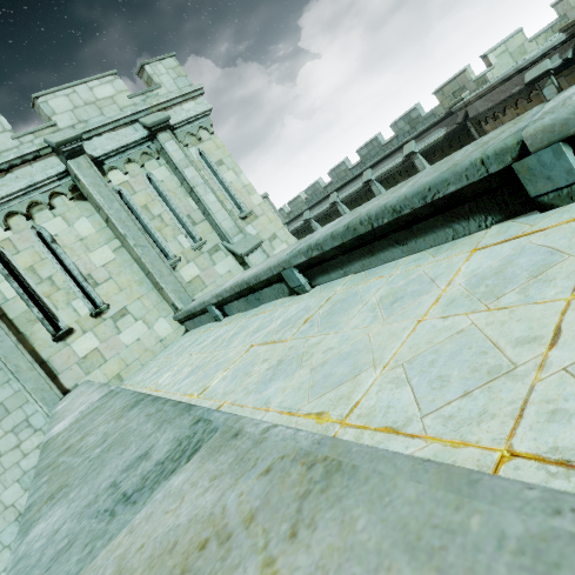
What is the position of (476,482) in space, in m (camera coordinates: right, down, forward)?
(0.25, 0.26, 0.52)

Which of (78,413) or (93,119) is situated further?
(93,119)

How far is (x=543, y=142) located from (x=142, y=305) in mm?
9298

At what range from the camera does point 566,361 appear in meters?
1.42

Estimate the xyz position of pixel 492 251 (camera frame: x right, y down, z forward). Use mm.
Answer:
(1417, -262, 2649)

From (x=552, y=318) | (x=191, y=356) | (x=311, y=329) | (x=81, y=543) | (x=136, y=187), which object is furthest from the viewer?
(x=136, y=187)

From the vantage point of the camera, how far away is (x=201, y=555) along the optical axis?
735 mm

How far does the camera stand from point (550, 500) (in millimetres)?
444

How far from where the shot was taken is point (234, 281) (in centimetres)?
680

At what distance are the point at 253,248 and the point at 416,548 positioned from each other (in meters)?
10.8

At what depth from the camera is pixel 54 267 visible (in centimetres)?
892

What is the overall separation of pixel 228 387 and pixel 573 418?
2926 millimetres

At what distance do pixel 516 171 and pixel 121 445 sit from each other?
2886 mm

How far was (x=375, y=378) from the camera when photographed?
2.13m

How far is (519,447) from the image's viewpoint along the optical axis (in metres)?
1.25

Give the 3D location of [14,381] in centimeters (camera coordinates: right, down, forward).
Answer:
(-562, 191, 767)

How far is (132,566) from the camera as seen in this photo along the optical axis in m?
0.85

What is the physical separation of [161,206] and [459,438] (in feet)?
34.4

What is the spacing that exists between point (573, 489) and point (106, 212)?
1000 centimetres

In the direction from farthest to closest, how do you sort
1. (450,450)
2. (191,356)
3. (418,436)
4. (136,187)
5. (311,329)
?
1. (136,187)
2. (191,356)
3. (311,329)
4. (418,436)
5. (450,450)

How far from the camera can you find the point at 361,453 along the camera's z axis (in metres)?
0.71

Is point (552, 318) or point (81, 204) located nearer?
point (552, 318)

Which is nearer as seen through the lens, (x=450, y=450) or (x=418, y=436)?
(x=450, y=450)
